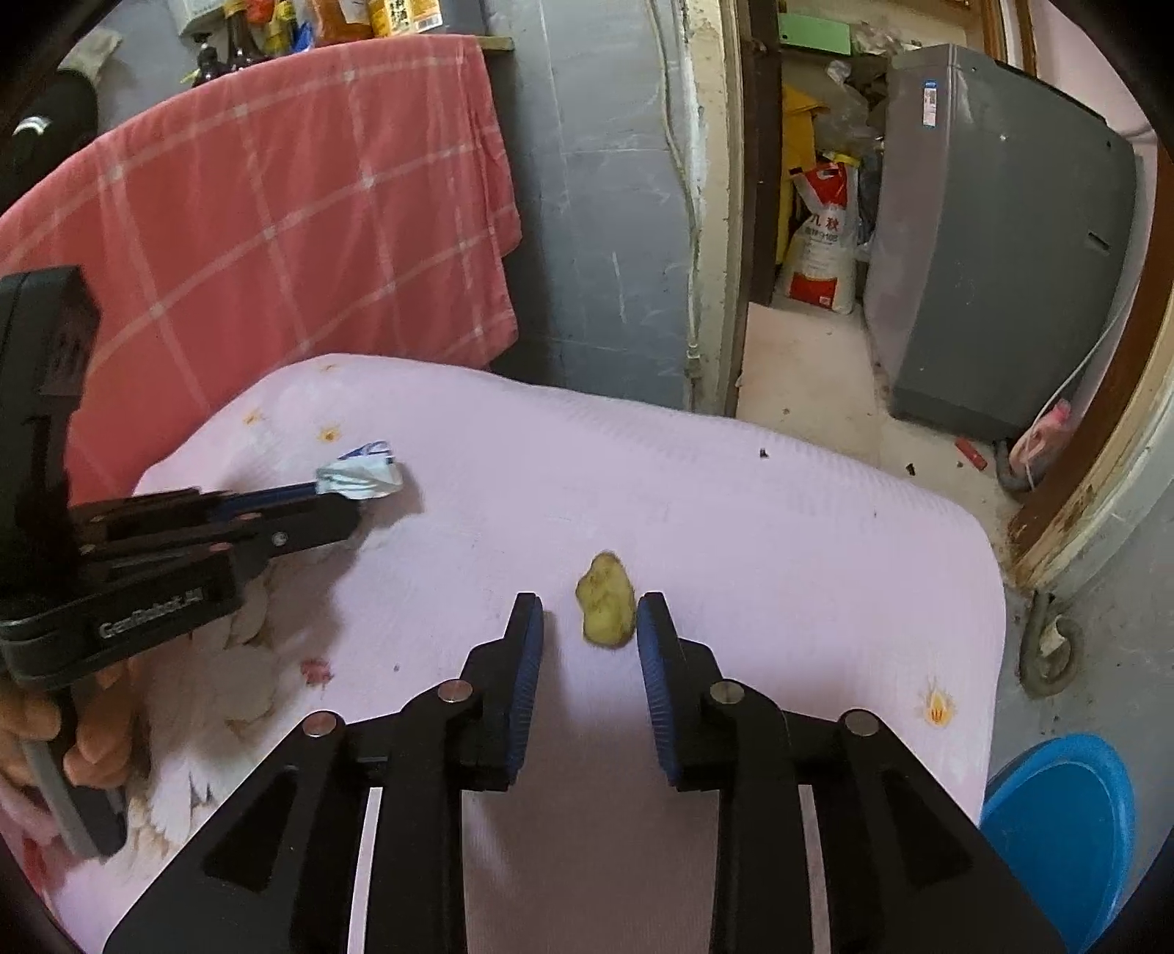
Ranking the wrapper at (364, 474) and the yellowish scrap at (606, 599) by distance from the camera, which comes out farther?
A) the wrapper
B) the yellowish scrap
A

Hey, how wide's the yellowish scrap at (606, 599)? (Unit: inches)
0.6 inches

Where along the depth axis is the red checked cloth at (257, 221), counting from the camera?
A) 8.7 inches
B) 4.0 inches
A

